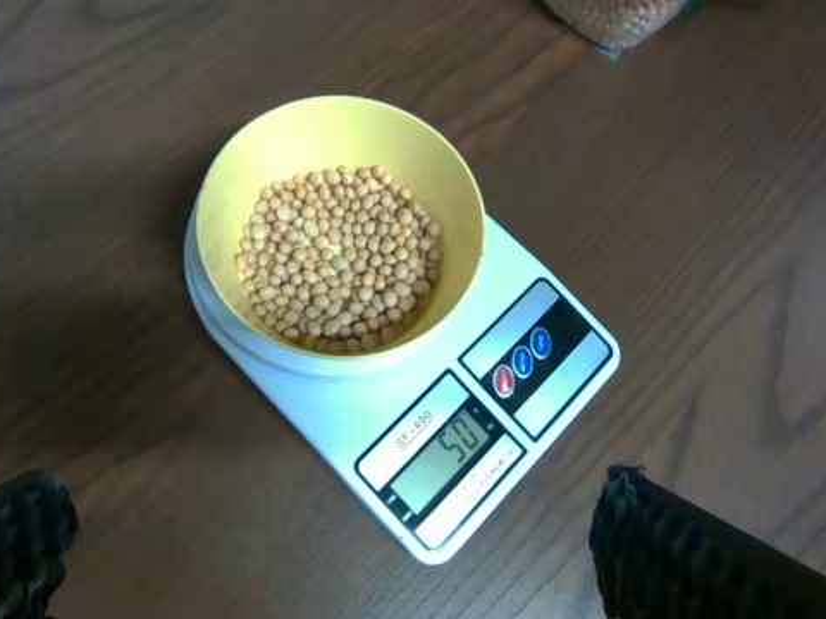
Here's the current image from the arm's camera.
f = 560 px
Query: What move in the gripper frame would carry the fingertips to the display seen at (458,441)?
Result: Move the gripper 5.8 centimetres right, 10.3 centimetres down and 14.5 centimetres forward.
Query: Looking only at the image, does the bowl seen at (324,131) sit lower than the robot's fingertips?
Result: No.
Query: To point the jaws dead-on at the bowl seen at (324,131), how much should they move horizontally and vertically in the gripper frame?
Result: The in-plane displacement from the gripper axis to the bowl seen at (324,131) amounts to 0.7 centimetres left and 3.2 centimetres up.
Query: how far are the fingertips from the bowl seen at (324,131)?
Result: 20.9 centimetres from the fingertips.
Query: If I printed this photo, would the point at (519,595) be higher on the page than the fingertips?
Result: No.
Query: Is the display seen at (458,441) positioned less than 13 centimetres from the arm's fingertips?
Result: No
